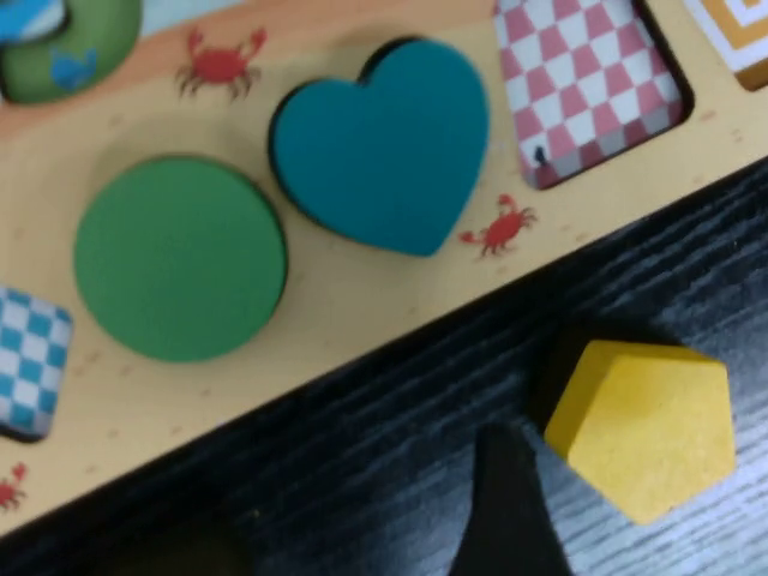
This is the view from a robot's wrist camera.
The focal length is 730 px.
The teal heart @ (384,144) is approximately 3.5cm in width.
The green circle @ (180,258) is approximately 3.5cm in width.
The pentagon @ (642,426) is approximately 3.8cm in width.
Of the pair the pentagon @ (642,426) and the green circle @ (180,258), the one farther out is the pentagon.
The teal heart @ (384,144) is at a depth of 12.5cm.
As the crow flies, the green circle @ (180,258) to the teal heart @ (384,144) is 4.0cm.
